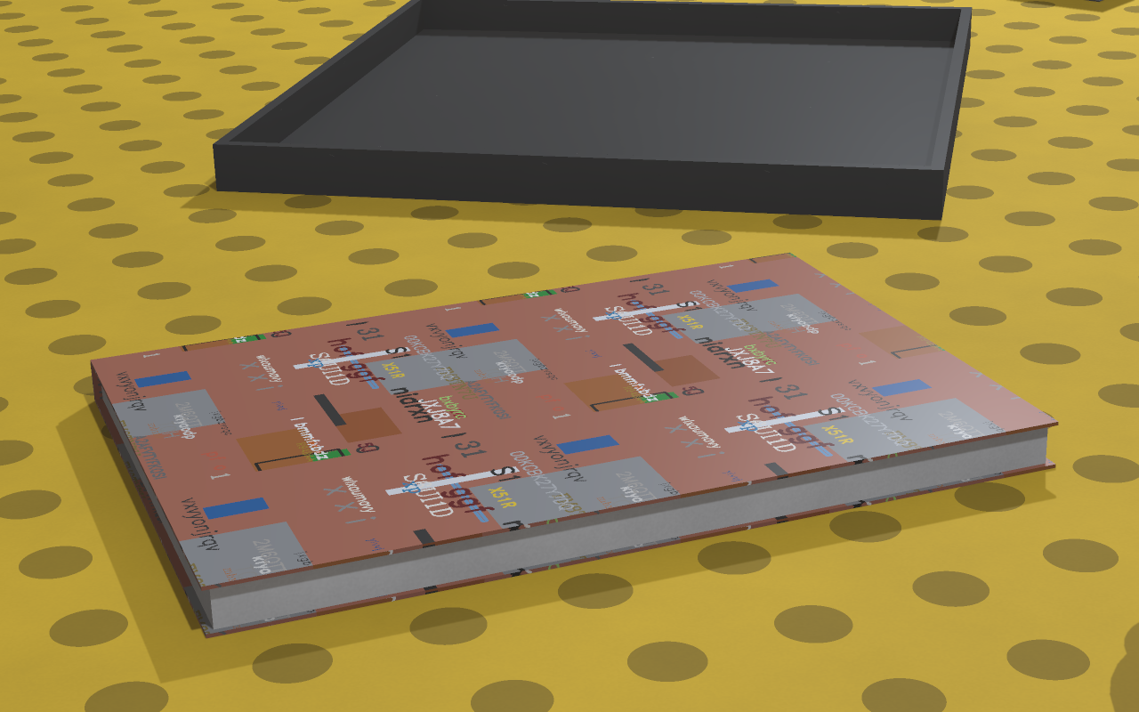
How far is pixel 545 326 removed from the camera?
1.938 ft

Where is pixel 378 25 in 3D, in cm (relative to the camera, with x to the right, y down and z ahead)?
(-8.7, -15.1, 94.5)

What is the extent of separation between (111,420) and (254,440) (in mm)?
64

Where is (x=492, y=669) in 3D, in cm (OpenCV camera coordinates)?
(-1.6, 6.6, 43.6)

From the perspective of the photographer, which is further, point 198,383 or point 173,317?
point 173,317

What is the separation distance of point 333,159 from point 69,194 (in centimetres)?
10.1

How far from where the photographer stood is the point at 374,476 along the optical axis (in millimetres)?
498

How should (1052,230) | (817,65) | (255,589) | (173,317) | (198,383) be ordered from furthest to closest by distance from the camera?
(817,65)
(1052,230)
(173,317)
(198,383)
(255,589)

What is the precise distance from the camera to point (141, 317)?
25.32 inches

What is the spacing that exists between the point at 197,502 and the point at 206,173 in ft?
1.07

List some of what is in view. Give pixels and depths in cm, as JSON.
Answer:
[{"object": "tray", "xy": [625, 107], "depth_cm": 85.6}]

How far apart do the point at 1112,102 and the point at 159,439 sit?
483 mm

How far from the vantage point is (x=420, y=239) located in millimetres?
708

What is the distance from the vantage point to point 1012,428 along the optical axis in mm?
515

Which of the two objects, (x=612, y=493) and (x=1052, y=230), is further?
(x=1052, y=230)

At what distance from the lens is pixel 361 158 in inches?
29.58

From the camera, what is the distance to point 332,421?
530mm

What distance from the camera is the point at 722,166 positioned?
2.373 feet
